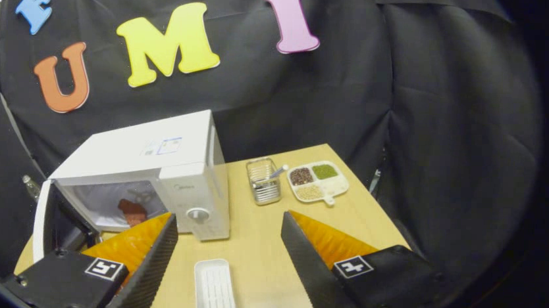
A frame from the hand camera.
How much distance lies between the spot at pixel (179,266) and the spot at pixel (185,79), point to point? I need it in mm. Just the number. 688
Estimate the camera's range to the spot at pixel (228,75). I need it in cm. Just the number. 69.8
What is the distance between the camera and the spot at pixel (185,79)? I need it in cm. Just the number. 67.6
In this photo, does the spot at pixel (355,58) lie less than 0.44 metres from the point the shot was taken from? No.
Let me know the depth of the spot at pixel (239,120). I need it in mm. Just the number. 795
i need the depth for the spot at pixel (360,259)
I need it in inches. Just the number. 3.2
